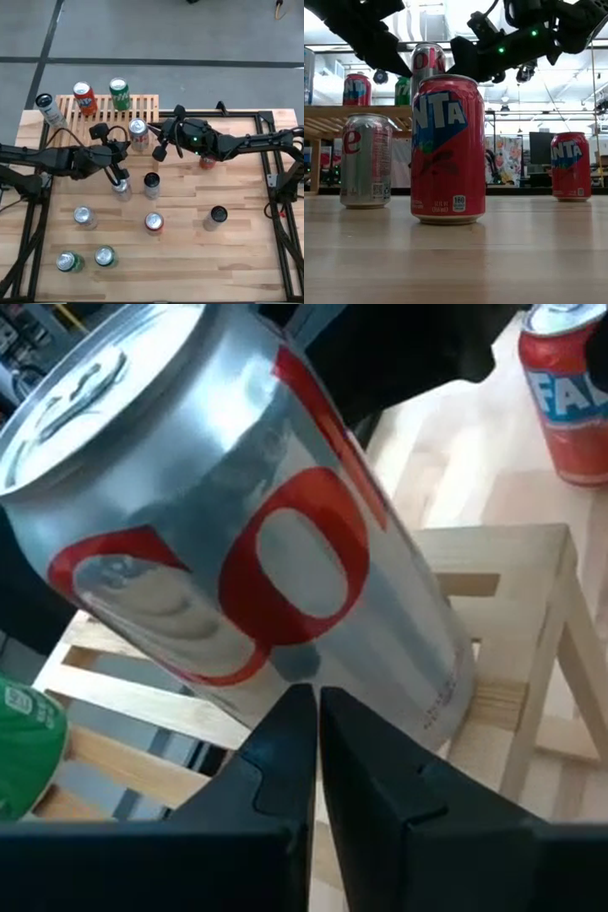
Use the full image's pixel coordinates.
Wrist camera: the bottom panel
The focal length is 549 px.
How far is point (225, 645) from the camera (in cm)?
10.2
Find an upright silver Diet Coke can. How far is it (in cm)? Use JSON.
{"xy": [230, 558], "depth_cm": 9.0}
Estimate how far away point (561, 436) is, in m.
0.342
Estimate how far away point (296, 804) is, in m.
0.061
